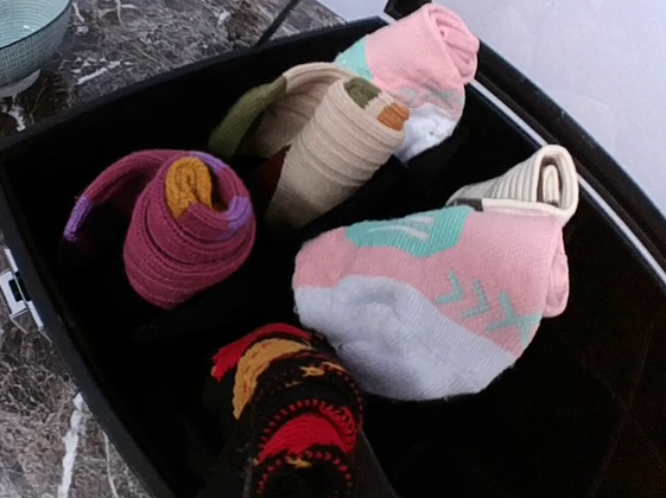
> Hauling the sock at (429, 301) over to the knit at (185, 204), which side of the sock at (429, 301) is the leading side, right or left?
left
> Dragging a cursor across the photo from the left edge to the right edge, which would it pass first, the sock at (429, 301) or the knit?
the knit
